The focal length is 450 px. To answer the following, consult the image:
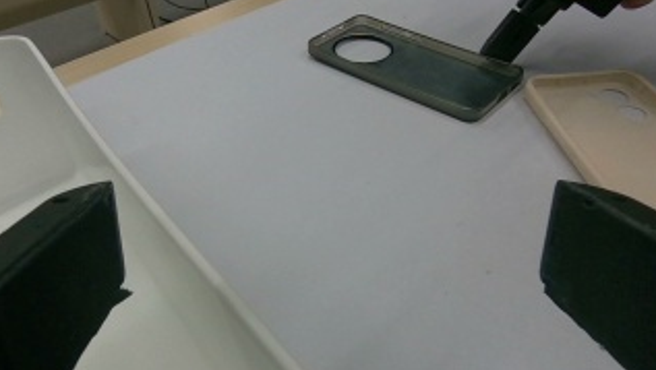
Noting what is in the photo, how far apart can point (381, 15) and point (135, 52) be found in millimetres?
268

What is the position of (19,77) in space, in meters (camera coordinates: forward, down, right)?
(0.239, -0.061, -0.175)

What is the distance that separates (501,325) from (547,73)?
0.245 metres

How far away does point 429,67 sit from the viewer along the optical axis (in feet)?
1.231

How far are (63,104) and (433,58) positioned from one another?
29.6 centimetres

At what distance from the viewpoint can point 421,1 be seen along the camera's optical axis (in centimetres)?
48.9

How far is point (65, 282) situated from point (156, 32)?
502 millimetres

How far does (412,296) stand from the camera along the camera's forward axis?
0.728 feet

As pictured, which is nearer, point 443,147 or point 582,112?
point 443,147

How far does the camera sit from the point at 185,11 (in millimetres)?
2107

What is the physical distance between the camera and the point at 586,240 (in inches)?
3.32

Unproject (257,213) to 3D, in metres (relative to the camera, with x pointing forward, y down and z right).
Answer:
(0.263, 0.017, -0.042)

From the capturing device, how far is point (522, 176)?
283mm

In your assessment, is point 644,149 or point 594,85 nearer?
point 644,149

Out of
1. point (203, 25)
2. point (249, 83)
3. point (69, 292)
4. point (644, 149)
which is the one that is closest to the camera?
point (69, 292)

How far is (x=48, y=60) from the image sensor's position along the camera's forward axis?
6.221 ft

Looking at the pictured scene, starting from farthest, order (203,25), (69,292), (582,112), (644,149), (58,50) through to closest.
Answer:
1. (58,50)
2. (203,25)
3. (582,112)
4. (644,149)
5. (69,292)

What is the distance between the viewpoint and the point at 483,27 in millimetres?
437

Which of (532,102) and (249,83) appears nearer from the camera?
(532,102)

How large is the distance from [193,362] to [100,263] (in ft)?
0.439

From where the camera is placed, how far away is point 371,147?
307 millimetres

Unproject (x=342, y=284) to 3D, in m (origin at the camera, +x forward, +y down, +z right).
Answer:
(0.227, 0.049, 0.007)

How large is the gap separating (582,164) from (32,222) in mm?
291
